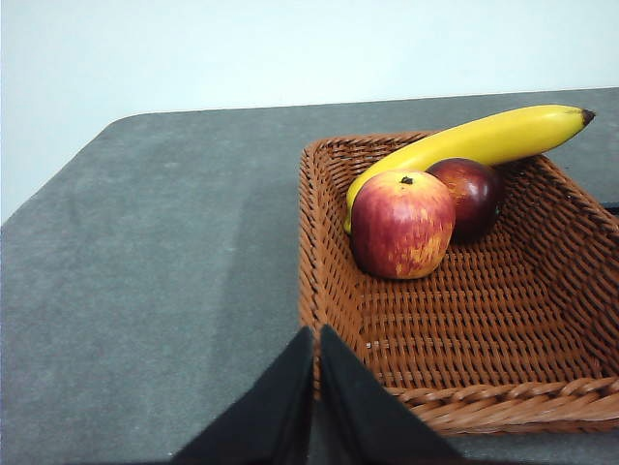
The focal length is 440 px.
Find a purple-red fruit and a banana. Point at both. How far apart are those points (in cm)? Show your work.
Purple-red fruit: pixel (469, 197), depth ≈ 31.8 cm
Banana: pixel (474, 145), depth ≈ 34.9 cm
Gap across the image ≈ 4.5 cm
Depth gap = 34.9 - 31.8 = 3.1 cm
Distance = √(gap across the image² + depth gap²) = √(4.5² + 3.1²) = 5.5 cm
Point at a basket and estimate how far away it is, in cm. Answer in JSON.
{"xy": [484, 388], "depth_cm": 18.7}
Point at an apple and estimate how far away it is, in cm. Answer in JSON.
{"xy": [401, 226], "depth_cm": 27.6}
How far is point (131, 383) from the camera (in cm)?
26.2
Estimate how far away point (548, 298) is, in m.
0.295
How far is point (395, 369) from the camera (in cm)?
25.2
